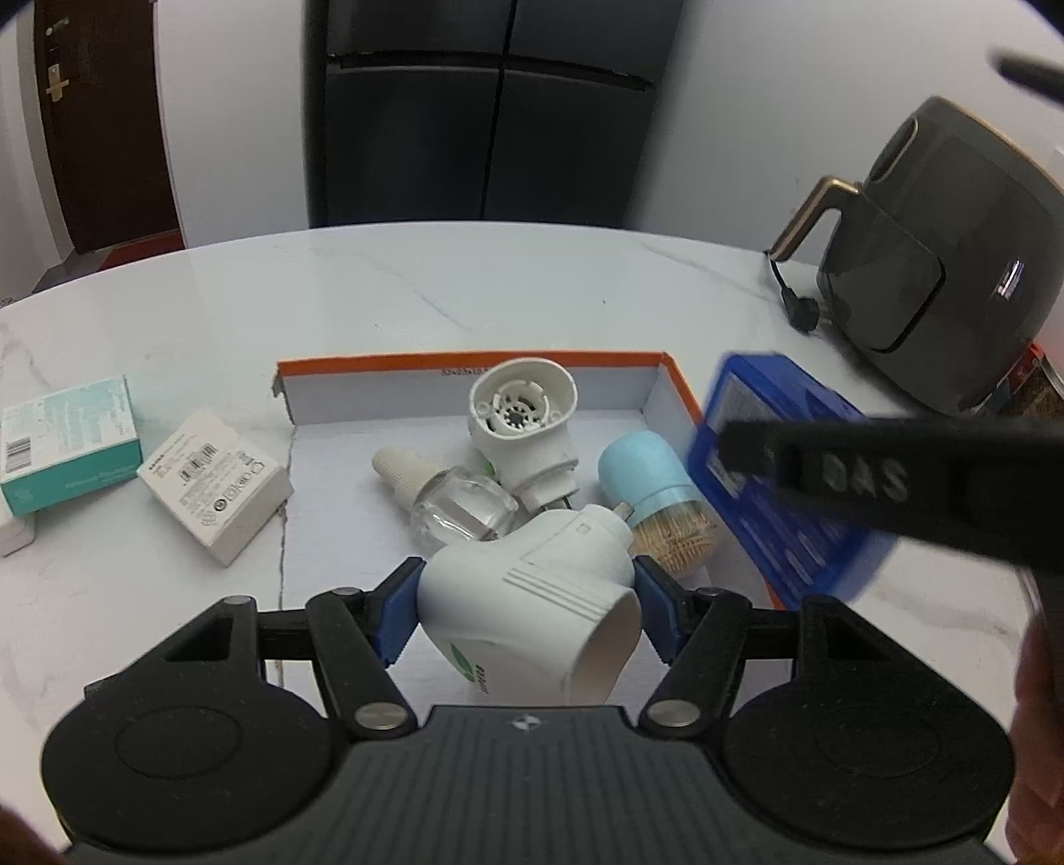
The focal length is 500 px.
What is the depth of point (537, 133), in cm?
102.6
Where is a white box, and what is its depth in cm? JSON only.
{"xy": [212, 478], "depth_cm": 21.2}
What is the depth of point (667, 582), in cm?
11.7
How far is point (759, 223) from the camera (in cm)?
86.9
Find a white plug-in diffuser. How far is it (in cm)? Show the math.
Location: (523, 404)
Opposite edges: (522, 358), (524, 505)
Size in pixels = √((524 − 522)² + (505 − 358)²) = 147 px
Real size ≈ 7.2 cm
Distance = focal length × real size ÷ size in pixels = 500 × 7.2 ÷ 147 = 24.5 cm
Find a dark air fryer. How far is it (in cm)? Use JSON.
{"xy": [939, 275], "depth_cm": 30.0}
